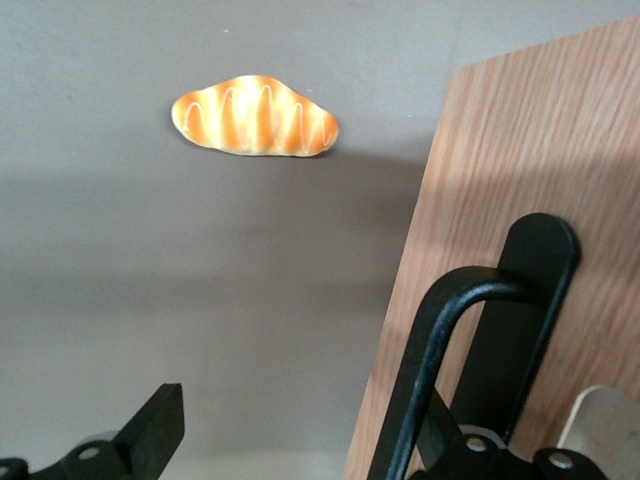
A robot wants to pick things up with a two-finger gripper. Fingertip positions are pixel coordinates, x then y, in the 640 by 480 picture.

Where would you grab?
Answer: [[258, 167], [259, 63]]

